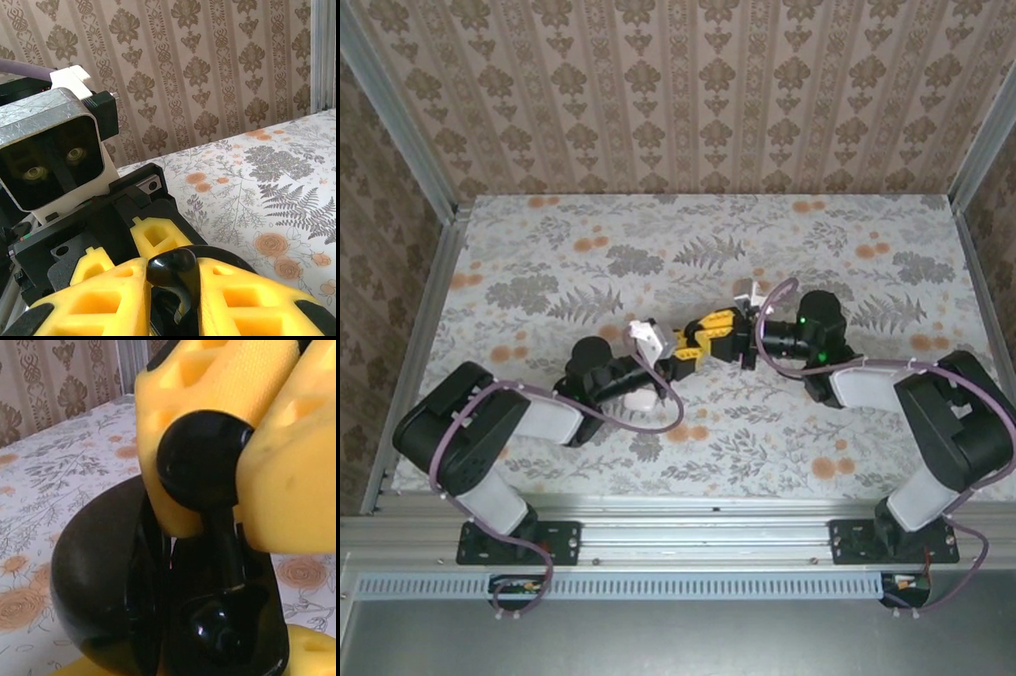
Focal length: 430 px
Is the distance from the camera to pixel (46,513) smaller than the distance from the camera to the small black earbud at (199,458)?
Nope.
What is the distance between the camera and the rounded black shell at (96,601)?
Roughly 6.3 cm.
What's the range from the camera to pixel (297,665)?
Roughly 6.9 cm.
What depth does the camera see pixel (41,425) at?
Roughly 69.0 cm.
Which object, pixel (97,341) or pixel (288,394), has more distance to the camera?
Pixel (97,341).
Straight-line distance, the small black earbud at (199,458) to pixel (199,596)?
Roughly 2.6 cm.
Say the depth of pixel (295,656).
Roughly 7.2 cm.
